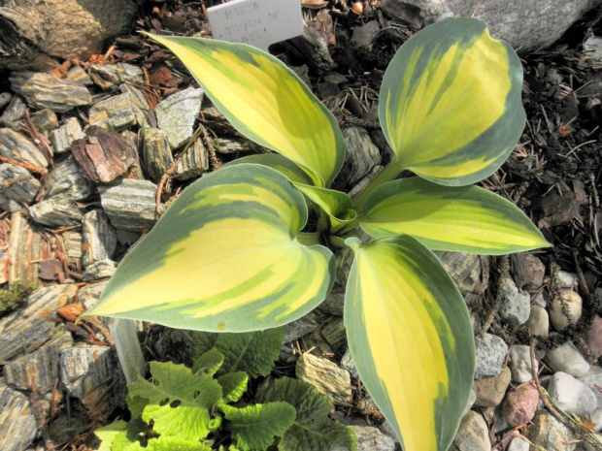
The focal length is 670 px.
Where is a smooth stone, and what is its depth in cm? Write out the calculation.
Location: (514, 304)
Edges: (506, 277), (519, 325)
Apparent size = √((519 - 506)² + (325 - 277)²) = 50 px
Physical size ≈ 3.5 cm
Distance from the camera = focal length × physical size / apparent size = 670 × 3.5 / 50 = 46.9 cm
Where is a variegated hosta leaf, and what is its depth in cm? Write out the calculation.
Location: (224, 259)
Edges: (86, 313), (327, 249)
Apparent size = √((327 - 86)² + (313 - 249)²) = 249 px
Physical size ≈ 13.2 cm
Distance from the camera = focal length × physical size / apparent size = 670 × 13.2 / 249 = 35.5 cm
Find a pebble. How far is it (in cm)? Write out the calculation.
Location: (50, 91)
Edges: (9, 79), (91, 102)
Apparent size = √((91 - 9)² + (102 - 79)²) = 85 px
Physical size ≈ 6.3 cm
Distance from the camera = focal length × physical size / apparent size = 670 × 6.3 / 85 = 49.7 cm
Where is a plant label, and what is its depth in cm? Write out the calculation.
Location: (128, 348)
Edges: (120, 319), (135, 379)
Apparent size = √((135 - 120)² + (379 - 319)²) = 62 px
Physical size ≈ 3.7 cm
Distance from the camera = focal length × physical size / apparent size = 670 × 3.7 / 62 = 40.0 cm
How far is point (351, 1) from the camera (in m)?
0.551
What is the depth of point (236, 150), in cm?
49.7
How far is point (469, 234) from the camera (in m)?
0.400
